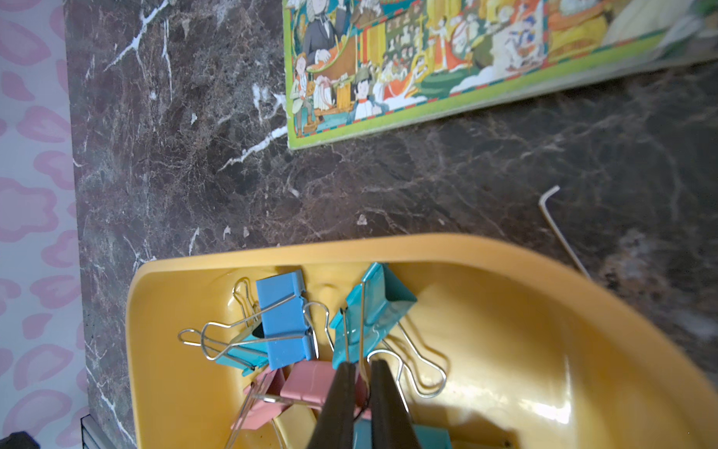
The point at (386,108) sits 13 cm from the camera.
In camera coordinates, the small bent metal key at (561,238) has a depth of 10 cm.
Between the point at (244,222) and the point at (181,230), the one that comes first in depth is the point at (244,222).
